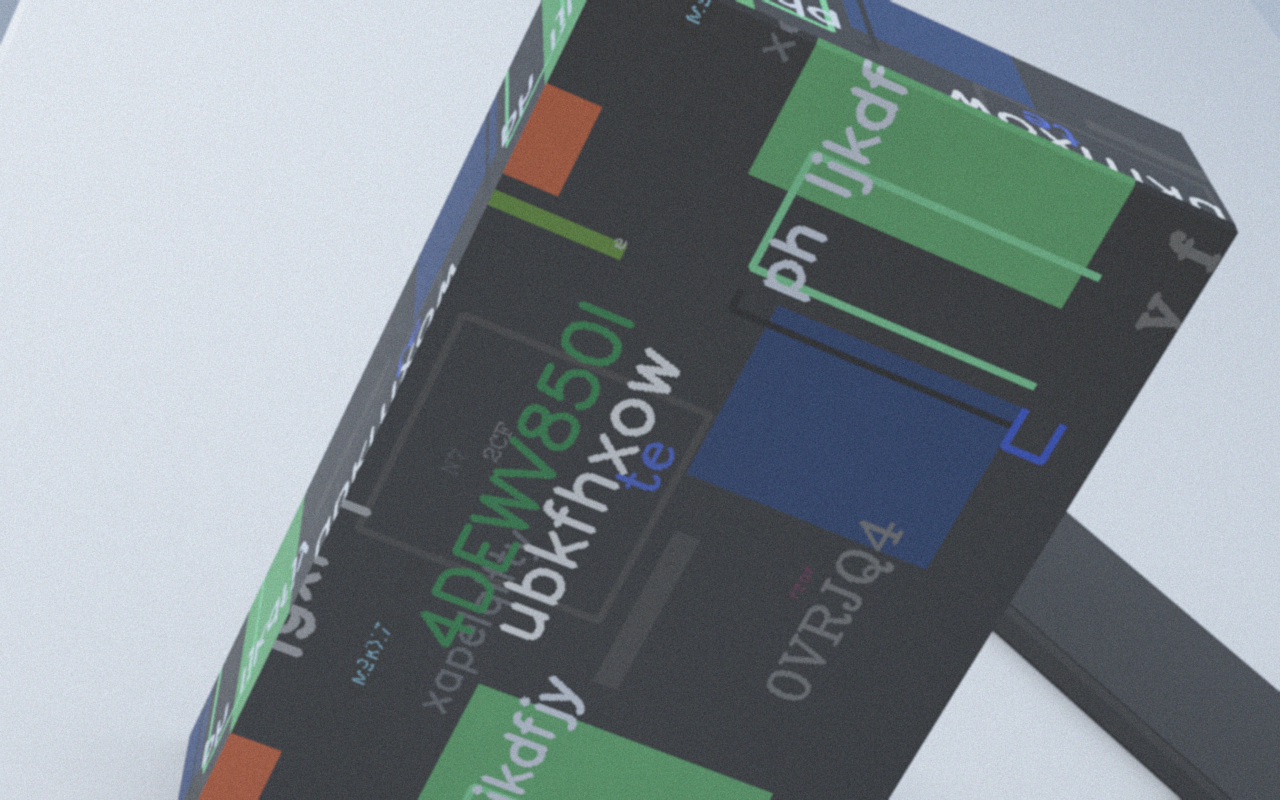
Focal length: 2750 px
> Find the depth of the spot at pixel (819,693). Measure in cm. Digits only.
42.7
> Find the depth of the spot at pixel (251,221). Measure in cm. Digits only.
65.9
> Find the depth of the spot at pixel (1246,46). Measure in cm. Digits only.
136.0
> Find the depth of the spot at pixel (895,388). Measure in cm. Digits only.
40.3
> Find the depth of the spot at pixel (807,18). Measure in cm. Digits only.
38.4
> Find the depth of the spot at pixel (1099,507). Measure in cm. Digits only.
74.9
